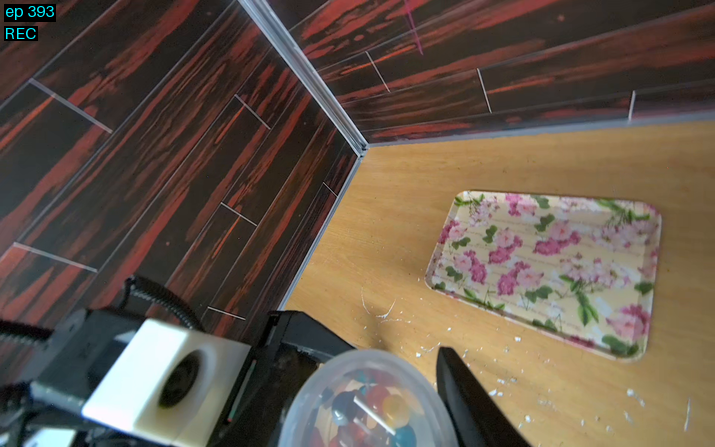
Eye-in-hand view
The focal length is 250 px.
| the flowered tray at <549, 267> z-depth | 0.391 m. |
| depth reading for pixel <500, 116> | 0.558 m. |
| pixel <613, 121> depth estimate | 0.446 m. |
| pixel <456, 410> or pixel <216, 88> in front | Pixel <456, 410>. |
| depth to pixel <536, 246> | 0.417 m. |
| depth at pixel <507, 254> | 0.436 m. |
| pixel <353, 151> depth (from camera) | 0.918 m. |
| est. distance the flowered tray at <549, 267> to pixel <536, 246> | 0.039 m. |
